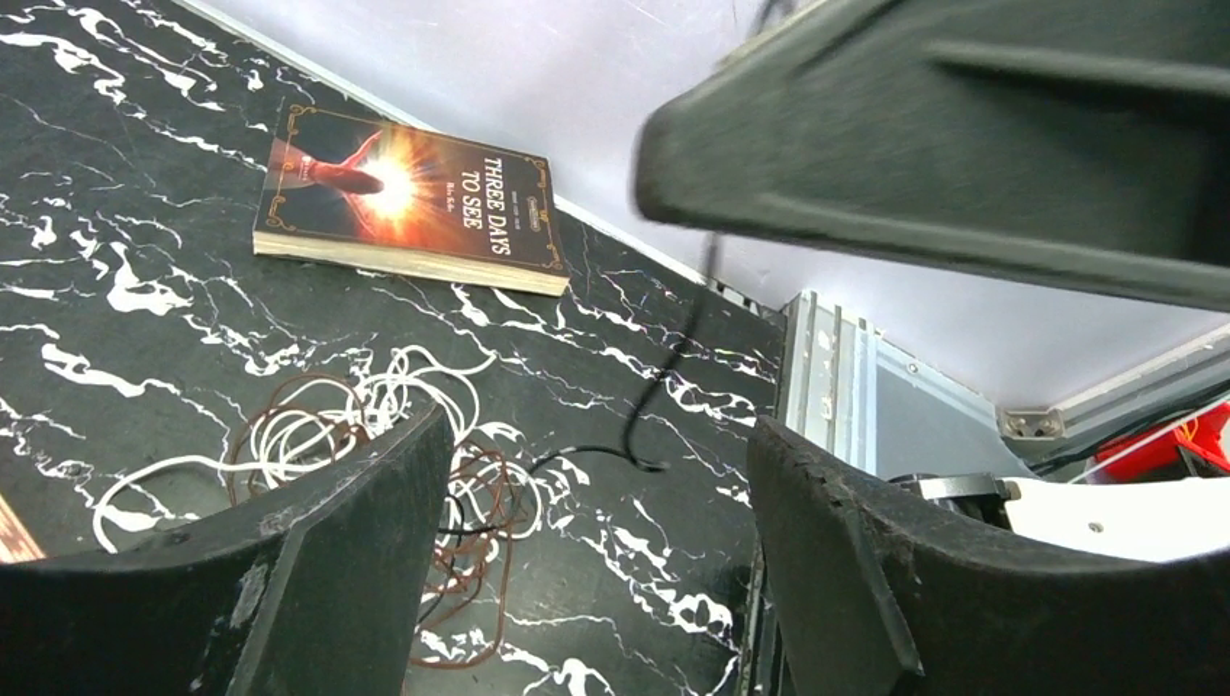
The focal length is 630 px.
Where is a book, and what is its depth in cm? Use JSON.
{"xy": [399, 199], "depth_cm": 45.0}
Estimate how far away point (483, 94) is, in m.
0.519
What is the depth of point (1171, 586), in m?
0.041
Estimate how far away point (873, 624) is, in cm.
8.0
